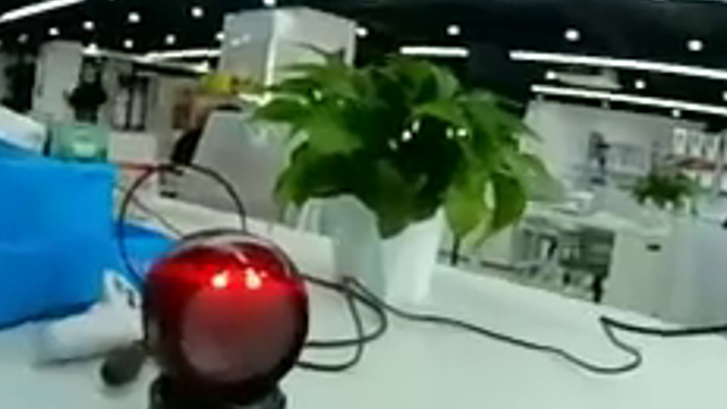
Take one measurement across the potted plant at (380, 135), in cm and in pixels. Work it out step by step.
Physical size ≈ 27.5 cm
Endpoints: (318, 60), (465, 237)
Size in the image = √((465 − 318)² + (237 − 60)²) = 230 px
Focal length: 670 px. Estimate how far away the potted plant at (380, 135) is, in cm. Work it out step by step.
Distance from the camera = focal length × physical size ÷ size in the image = 670 × 27.5 ÷ 230 = 80.1 cm
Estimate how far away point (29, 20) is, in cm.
515.2
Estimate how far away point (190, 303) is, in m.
0.324
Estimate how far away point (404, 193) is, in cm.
76.3
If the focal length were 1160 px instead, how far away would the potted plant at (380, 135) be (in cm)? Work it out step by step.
Distance from the camera = focal length × physical size ÷ size in the image = 1160 × 27.5 ÷ 230 = 138.7 cm
